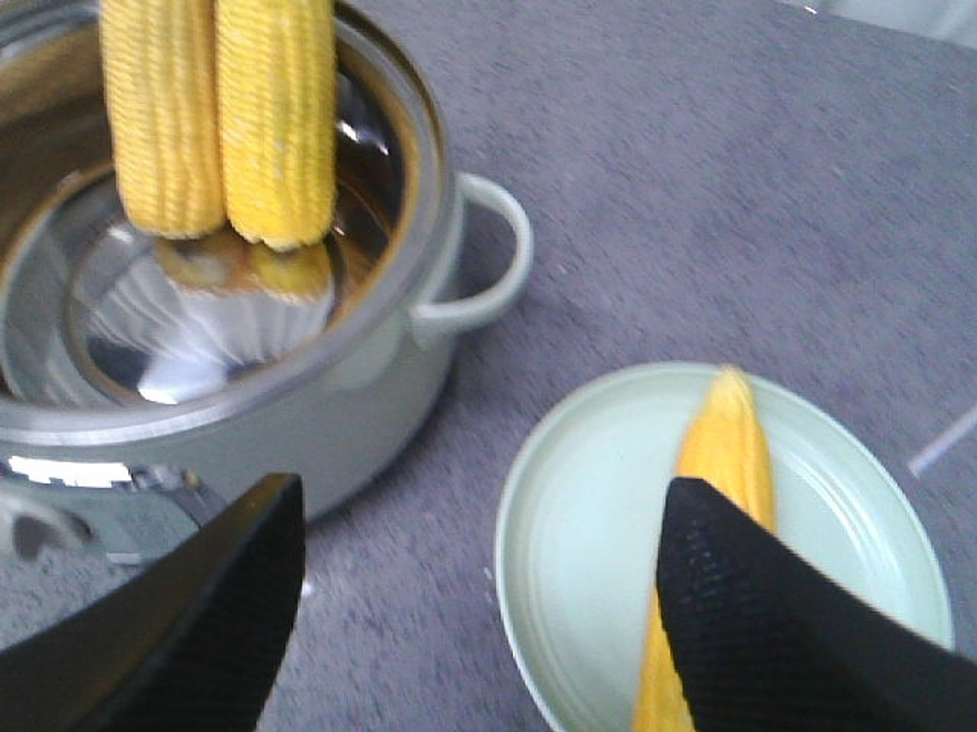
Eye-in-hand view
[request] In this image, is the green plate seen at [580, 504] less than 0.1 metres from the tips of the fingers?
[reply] no
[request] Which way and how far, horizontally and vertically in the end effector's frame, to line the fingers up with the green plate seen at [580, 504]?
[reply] 0.047 metres to the right, then 0.132 metres down
